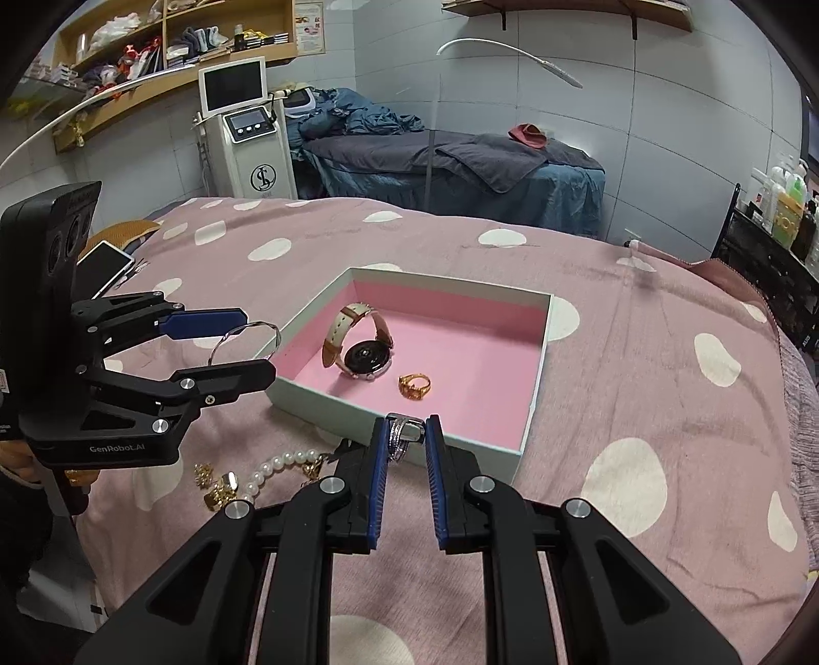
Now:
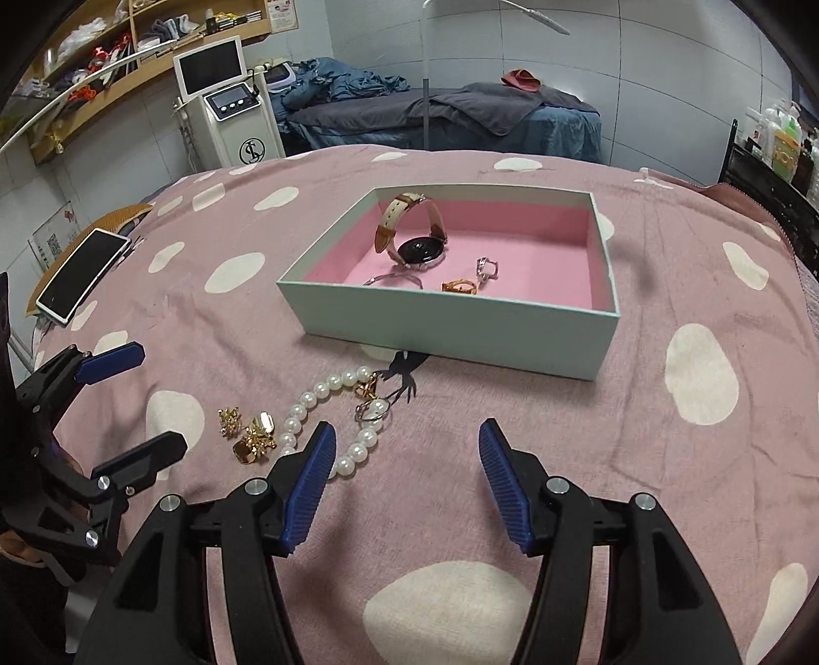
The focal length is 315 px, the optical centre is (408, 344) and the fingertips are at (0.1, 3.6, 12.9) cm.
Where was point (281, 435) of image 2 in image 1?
[242, 495]
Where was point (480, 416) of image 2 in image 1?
[398, 509]
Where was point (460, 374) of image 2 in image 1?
[391, 468]
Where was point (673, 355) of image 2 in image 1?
[597, 470]
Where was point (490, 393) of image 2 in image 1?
[411, 490]
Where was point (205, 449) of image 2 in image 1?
[181, 494]
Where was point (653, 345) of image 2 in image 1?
[578, 459]
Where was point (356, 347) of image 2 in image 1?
[311, 427]
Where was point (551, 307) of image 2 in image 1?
[460, 439]
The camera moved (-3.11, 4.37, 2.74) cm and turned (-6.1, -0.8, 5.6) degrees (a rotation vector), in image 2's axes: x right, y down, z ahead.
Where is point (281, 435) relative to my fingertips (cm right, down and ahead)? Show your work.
Same point in image 1: (242, 495)
Lens distortion: too large to triangulate
Depth by eye ≈ 16.1 cm
Right of the camera ≈ -7.1 cm
Down from the camera ≈ 5.1 cm
Offset = (right, down, depth) - fingertips = (-7.1, 5.1, 16.1) - (0.1, 3.6, 12.9) = (-7.2, 1.5, 3.2) cm
Between the fingers? no
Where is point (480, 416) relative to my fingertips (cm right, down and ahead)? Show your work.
Same point in image 1: (398, 509)
Lens distortion: noticeable, but triangulation still works here
Without the rotation = (398, 509) rotated by (6.1, 0.8, -5.6) degrees = (417, 468)
Disparity in x = 417 - 480 = -63 px
Pixels from centre = 417 - 408 = 9 px
Depth = (focal length * move right - pixels from centre * move ahead) / disparity = (315 * (-3.11) - 9 * 2.74) / (-63) = (-979.65 - 24.66) / (-63) = -1004.31 / (-63) = 15.9 cm
Right of the camera ≈ 3.8 cm
Down from the camera ≈ 3.8 cm
Offset = (right, down, depth) - fingertips = (3.8, 3.8, 15.9) - (0.1, 3.6, 12.9) = (3.7, 0.2, 3.0) cm
Between the fingers? no
